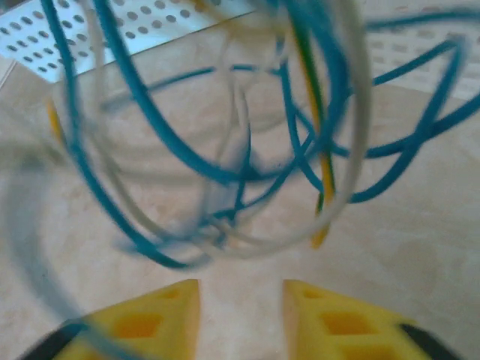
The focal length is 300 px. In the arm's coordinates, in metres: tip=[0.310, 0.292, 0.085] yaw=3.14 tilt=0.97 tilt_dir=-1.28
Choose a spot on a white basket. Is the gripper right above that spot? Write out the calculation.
White basket: at (148, 22)
Spot straight below the gripper: (296, 307)
Error right in the picture: about -0.102 m
Error up in the picture: about 0.237 m
Picture right, in the arm's axes = (cos(yaw), sin(yaw)) = (cos(3.14), sin(3.14)) = (-1.000, 0.002)
Picture up, in the arm's axes = (-sin(yaw), cos(yaw)) = (-0.002, -1.000)
Move = error right * picture right + error up * picture up = -0.102 * (-1.000, 0.002) + 0.237 * (-0.002, -1.000) = (0.102, -0.237) m
Target = tip + move = (0.310, 0.292) + (0.102, -0.237) = (0.412, 0.055) m
Length of the move = sqrt(0.102^2 + (-0.237)^2) = 0.258 m
Lined up (within 0.02 m)? 0.258 >= 0.02, so no
